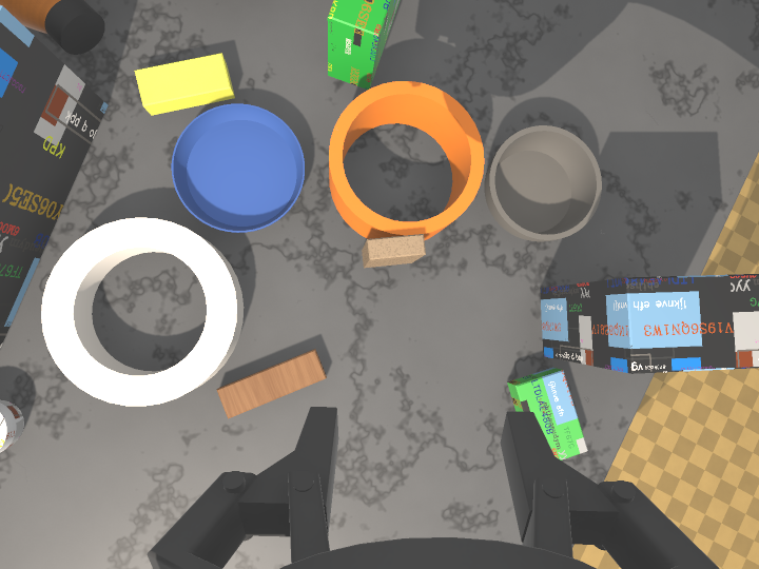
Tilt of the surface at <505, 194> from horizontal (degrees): 0°
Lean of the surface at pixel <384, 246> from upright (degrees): 90°
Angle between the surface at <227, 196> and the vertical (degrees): 90°
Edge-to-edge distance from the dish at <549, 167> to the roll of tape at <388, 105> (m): 0.009 m
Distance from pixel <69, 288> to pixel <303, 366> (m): 0.144 m
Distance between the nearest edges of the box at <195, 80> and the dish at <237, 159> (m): 0.010 m
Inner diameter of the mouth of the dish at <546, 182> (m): 0.067 m
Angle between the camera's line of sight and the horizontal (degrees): 84°
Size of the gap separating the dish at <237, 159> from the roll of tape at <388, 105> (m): 0.015 m
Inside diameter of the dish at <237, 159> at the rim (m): 0.080 m
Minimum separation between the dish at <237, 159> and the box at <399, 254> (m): 0.051 m
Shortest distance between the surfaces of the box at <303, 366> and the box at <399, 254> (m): 0.061 m
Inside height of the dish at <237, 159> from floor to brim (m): 0.012 m
